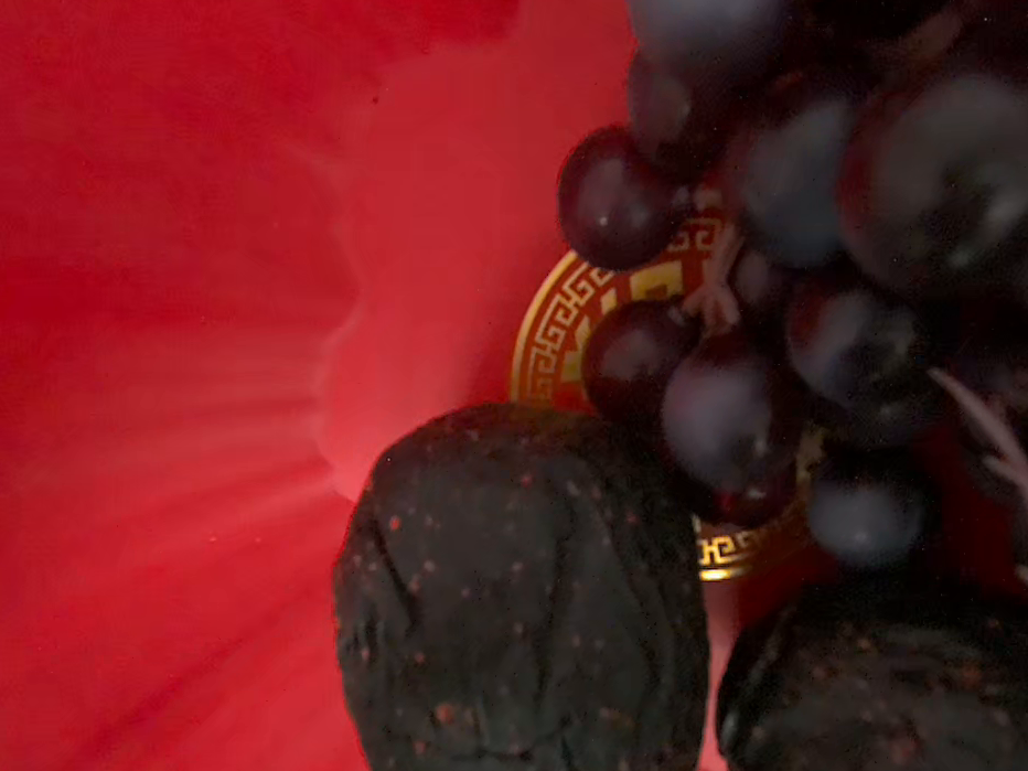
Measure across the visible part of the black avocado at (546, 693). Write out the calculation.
Physical size: about 4.9 cm
Opposite edges: (346, 701), (706, 688)
Apparent size = sqrt((706 - 346)^2 + (701 - 688)^2) = 360 px
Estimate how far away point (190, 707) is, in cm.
13.4
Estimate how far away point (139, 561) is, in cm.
13.2
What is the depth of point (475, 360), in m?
0.130
